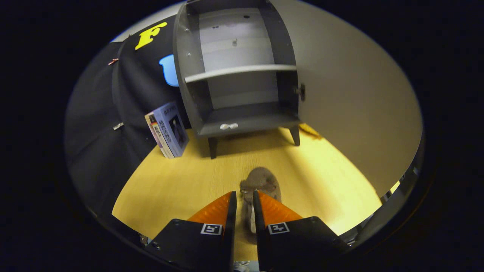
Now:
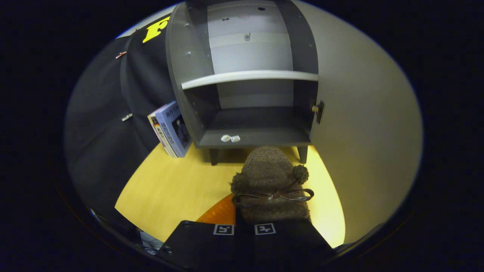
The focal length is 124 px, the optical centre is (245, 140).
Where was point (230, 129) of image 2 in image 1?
[227, 120]
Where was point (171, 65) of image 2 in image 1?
[177, 60]
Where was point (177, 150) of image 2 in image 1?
[174, 149]
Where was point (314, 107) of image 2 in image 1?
[297, 90]
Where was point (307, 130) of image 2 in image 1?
[296, 113]
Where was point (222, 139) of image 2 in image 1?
[221, 127]
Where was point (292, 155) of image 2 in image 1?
[286, 141]
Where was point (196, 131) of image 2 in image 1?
[196, 123]
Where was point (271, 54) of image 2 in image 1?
[255, 56]
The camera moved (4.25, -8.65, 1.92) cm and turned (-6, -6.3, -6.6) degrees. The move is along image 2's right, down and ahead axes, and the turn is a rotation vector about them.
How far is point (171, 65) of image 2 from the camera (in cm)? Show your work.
Same point in image 1: (177, 60)
Lens distortion: too large to triangulate
Estimated depth ≈ 19.3 cm
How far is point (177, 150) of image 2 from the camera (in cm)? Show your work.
Same point in image 1: (174, 149)
Lens distortion: too large to triangulate
Estimated depth ≈ 46.6 cm
